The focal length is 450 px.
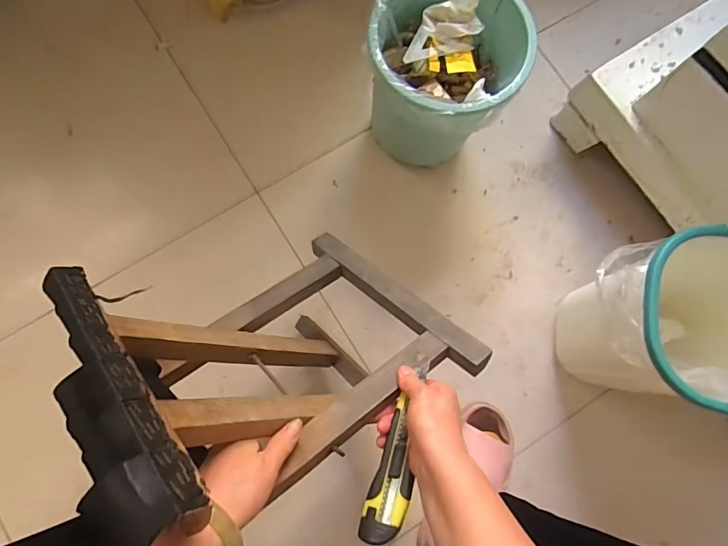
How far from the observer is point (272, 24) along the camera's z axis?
85.9cm

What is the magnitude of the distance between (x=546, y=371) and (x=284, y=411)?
0.512 m

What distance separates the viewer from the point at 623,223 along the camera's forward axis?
824 millimetres

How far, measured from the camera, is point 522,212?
2.724 feet

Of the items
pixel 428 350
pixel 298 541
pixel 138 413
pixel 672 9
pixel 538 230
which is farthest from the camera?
pixel 672 9

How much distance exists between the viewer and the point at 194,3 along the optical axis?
845 millimetres

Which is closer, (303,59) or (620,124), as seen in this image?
(620,124)

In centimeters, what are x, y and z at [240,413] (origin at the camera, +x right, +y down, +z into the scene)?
(-10.8, 12.2, 38.1)

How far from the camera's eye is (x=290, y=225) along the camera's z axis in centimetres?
77.4

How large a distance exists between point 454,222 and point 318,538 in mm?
574

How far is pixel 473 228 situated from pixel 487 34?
0.296m

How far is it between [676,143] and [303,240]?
58.8 cm

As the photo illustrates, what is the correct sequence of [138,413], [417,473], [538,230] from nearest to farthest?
[138,413] → [417,473] → [538,230]

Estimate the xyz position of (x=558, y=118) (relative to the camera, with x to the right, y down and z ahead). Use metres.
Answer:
(0.352, -0.281, 0.860)

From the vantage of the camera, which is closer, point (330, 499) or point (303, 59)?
point (330, 499)

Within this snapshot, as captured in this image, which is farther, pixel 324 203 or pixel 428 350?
pixel 324 203

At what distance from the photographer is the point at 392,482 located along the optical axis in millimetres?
425

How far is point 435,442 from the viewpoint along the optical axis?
15.29 inches

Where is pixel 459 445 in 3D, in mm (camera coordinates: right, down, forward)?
(82, 150, 390)

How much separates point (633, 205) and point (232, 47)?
769 millimetres

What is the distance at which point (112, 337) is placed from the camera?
1.231ft

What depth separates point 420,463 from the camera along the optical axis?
0.395 m

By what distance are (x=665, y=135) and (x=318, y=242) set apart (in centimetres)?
54.7
